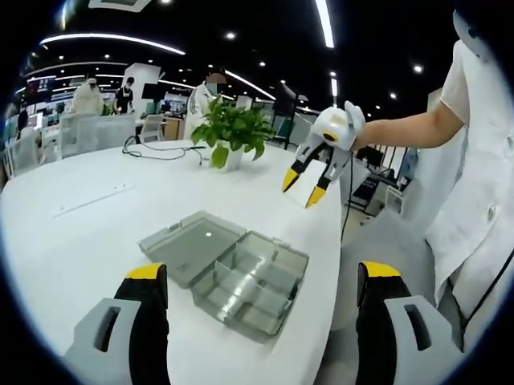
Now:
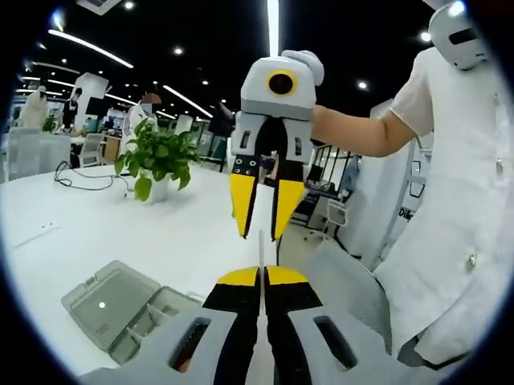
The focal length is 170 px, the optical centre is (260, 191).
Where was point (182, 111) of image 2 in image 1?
[241, 92]
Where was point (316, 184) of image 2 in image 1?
[376, 170]
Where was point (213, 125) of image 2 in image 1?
[276, 104]
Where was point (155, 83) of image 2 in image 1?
[210, 66]
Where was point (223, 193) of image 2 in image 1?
hidden
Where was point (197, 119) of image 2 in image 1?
[257, 99]
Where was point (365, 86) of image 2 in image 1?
[420, 69]
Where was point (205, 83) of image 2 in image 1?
[262, 64]
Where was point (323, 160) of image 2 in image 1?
[383, 147]
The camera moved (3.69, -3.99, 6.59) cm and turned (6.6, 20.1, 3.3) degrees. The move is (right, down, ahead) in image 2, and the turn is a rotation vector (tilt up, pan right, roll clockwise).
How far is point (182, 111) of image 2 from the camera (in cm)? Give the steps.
Same point in image 1: (241, 92)
Lens distortion: too large to triangulate
Depth ≈ 478.1 cm
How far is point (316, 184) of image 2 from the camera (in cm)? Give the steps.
Same point in image 1: (376, 170)
Lens distortion: too large to triangulate
Depth ≈ 328.5 cm
